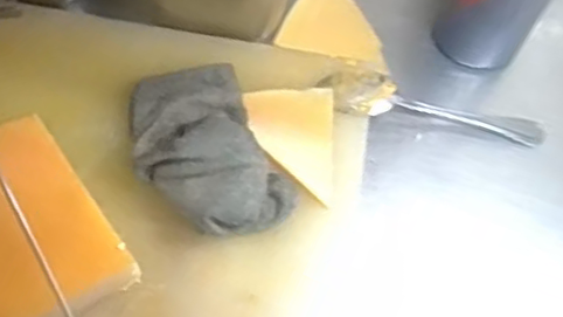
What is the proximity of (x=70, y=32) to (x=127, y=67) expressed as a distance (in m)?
0.071

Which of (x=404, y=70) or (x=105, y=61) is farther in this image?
(x=404, y=70)

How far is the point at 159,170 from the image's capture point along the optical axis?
56.2 centimetres

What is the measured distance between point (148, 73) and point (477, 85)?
1.031 ft

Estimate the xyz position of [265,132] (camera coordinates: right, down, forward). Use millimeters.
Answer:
(-15, -21, 603)

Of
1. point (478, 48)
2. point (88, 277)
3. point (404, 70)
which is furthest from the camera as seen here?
point (404, 70)

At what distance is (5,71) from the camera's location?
1.998 ft

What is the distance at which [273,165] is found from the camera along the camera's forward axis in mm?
582

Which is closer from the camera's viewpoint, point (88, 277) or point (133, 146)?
point (88, 277)

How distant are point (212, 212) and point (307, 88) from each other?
0.519 ft

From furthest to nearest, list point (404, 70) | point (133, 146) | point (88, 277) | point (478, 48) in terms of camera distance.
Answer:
point (404, 70), point (478, 48), point (133, 146), point (88, 277)

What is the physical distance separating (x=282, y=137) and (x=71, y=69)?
19.3cm

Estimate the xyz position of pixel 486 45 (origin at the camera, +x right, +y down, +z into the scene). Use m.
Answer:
(0.176, -0.100, 0.675)

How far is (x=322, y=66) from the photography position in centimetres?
64.2

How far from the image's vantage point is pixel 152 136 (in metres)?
0.579

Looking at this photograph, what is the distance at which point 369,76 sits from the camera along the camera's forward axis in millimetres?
642

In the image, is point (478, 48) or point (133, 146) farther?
point (478, 48)

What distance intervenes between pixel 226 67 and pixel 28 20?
19.4 cm

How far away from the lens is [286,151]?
1.966ft

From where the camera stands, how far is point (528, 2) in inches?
24.51

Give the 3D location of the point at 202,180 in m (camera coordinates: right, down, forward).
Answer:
(-0.061, 0.017, 0.544)

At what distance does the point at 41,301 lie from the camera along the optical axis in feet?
1.435

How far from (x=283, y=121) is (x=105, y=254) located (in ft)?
0.713
